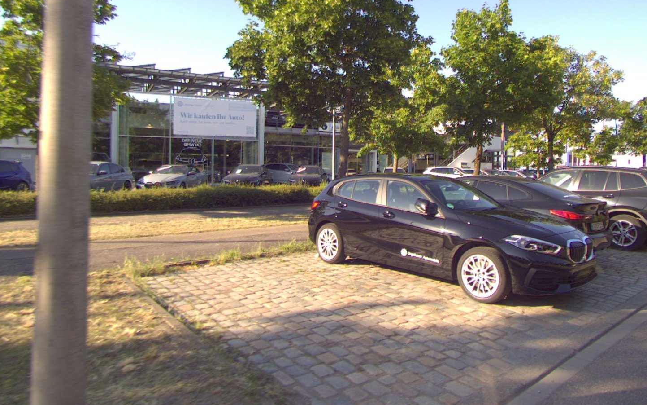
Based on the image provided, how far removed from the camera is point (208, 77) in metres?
34.9

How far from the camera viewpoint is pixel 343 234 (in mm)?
7045

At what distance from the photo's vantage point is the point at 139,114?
31623 mm

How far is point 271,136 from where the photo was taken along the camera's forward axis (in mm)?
37954

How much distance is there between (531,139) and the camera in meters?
31.0

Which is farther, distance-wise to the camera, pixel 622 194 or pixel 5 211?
pixel 5 211

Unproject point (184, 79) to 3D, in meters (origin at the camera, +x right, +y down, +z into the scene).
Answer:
(-11.54, -9.83, 36.46)

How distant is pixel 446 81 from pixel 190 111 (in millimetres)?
18801

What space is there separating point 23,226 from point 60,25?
8.93 meters

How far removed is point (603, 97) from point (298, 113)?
16.7 meters

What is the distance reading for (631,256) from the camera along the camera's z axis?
7.99 m

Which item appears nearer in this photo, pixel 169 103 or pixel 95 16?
pixel 95 16

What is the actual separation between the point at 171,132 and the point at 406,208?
25611 mm

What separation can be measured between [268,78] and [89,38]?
33.1 feet

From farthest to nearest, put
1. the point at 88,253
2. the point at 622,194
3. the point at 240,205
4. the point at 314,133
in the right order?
the point at 314,133 → the point at 240,205 → the point at 622,194 → the point at 88,253

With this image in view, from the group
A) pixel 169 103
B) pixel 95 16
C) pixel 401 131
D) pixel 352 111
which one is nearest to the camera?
pixel 95 16

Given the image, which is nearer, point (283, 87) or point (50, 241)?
point (50, 241)

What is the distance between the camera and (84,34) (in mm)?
2120

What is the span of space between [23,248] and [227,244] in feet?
10.6

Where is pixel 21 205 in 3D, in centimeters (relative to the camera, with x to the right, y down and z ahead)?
(-740, 7, 1101)

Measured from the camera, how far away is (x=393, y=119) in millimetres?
19767

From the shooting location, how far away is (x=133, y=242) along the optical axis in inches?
317

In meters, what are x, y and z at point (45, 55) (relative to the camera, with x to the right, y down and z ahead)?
(-7.16, -3.64, 11.30)
